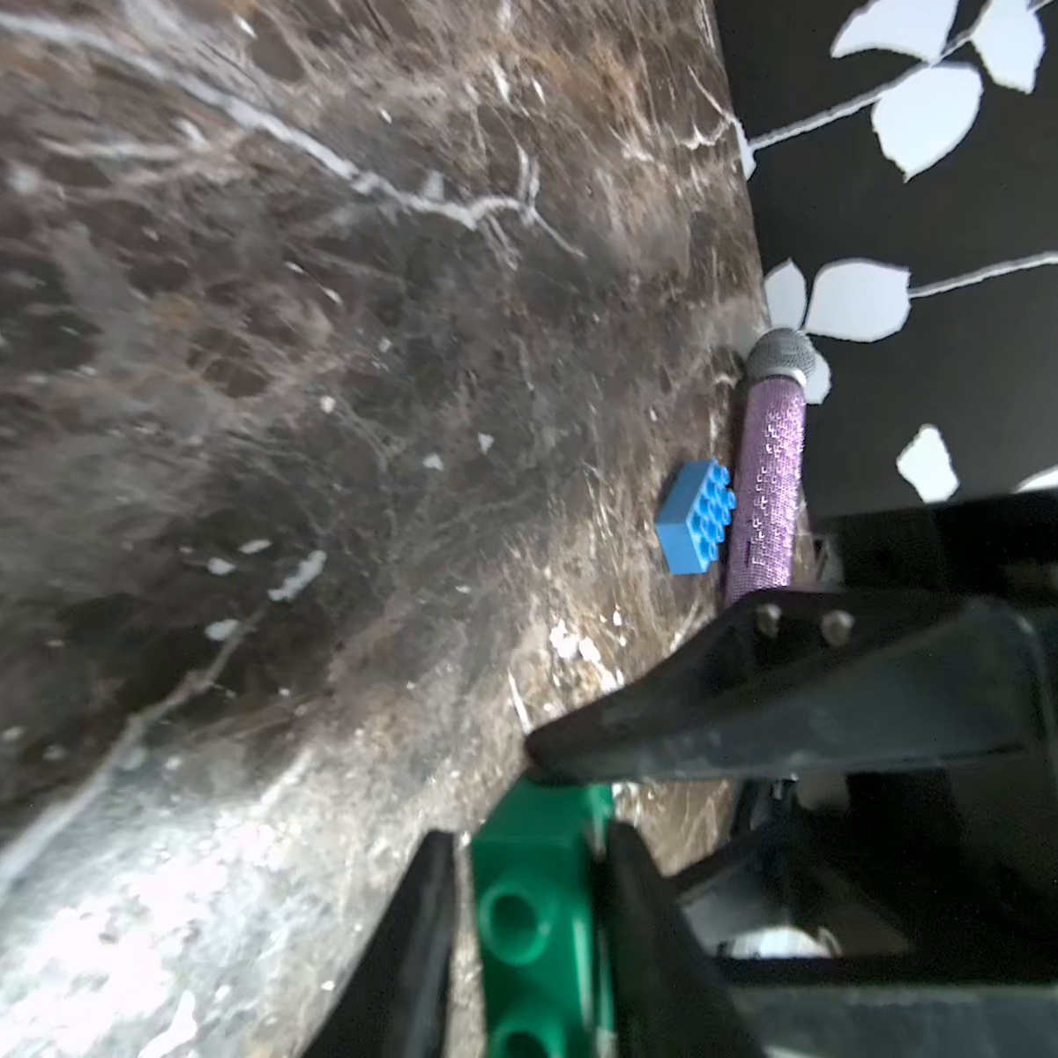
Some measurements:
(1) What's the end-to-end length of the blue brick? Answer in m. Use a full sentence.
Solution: Taking its longest dimension, the blue brick measures about 0.068 m.
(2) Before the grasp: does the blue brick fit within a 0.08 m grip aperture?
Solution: yes
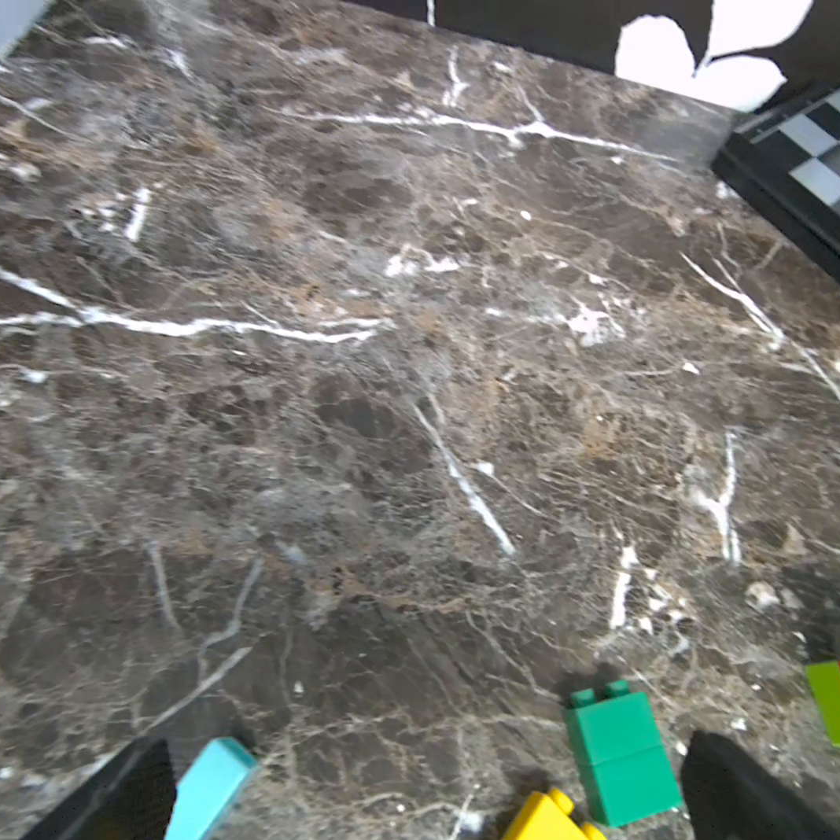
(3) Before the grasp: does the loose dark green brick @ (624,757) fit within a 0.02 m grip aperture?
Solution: no
